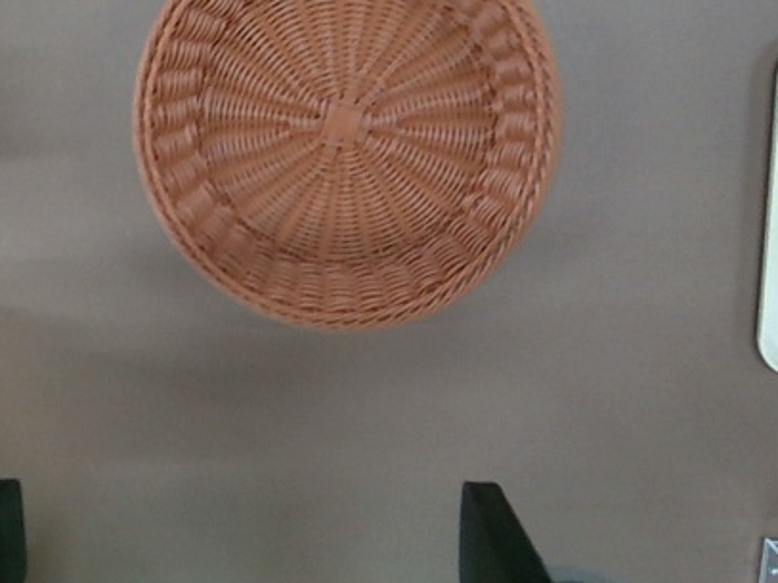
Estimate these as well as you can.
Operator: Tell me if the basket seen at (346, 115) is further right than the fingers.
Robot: yes
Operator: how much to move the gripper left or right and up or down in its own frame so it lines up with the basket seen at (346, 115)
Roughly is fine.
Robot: right 0.05 m / up 0.09 m
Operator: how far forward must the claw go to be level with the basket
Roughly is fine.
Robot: 0.41 m
